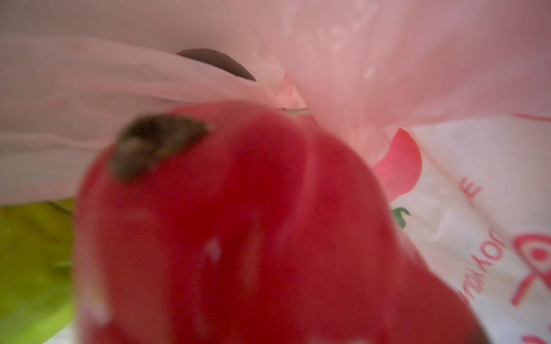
Is the distance from the camera to the spot at <175, 287> greater than the distance to the spot at <125, 326>? no
How far does the camera sit from the spot at <198, 327> (centimetres)? 8.9 cm
Estimate the camera's range to the spot at <369, 284>. (Unit: centimetres) 10.5 cm
What's the distance between the spot at <125, 326> and the spot at <198, 327> (centimetres)? 6.2 cm
please estimate depth for the spot at <384, 286>
(Unit: centimetres) 10.2 cm
Judging from the image, how far is the spot at <384, 286> from the spot at <369, 284> (centimetres)? 0.7 cm
